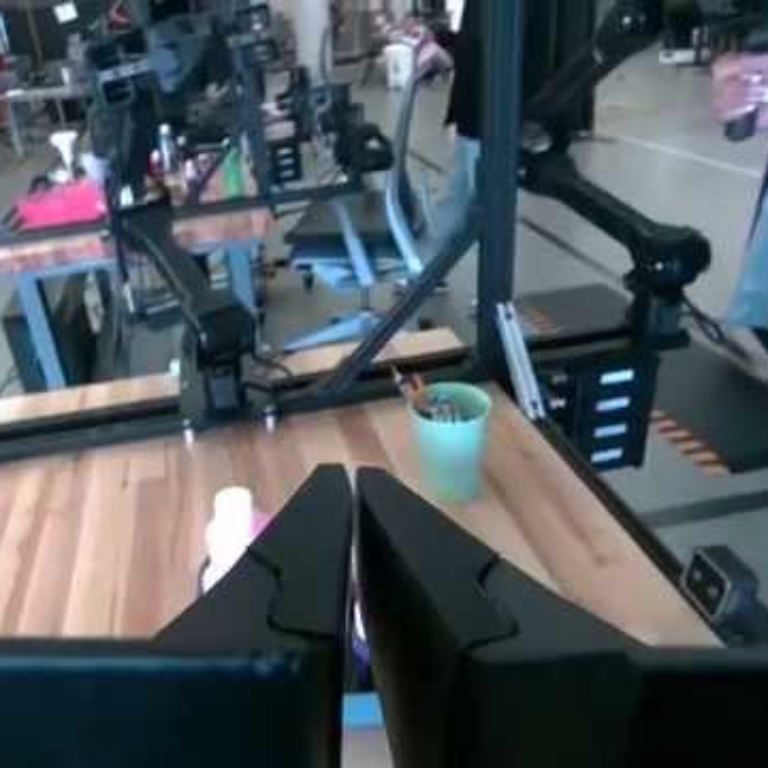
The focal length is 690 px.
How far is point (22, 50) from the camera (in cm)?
481.5
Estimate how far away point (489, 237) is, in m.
0.838
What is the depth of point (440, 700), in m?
0.065
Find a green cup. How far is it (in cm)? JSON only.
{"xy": [451, 444], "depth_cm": 67.9}
